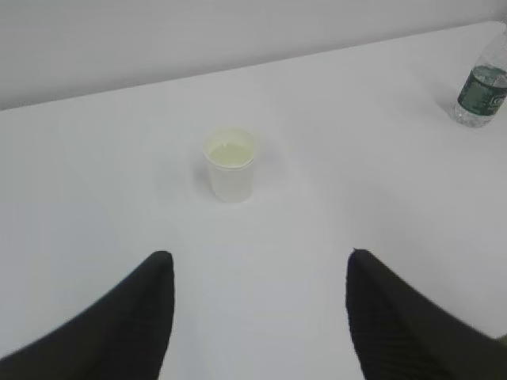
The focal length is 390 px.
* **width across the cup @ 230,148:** 5.5cm
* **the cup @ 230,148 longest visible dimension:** 9.6cm
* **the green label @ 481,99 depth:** 57.5cm
